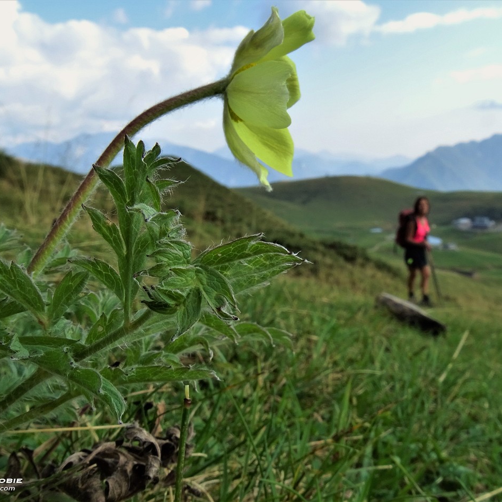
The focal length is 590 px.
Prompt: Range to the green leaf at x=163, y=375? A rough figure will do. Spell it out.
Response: nineteen centimetres

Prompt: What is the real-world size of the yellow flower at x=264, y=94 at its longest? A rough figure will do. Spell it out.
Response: six centimetres

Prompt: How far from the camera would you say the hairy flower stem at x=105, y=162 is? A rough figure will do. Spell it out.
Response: twenty centimetres

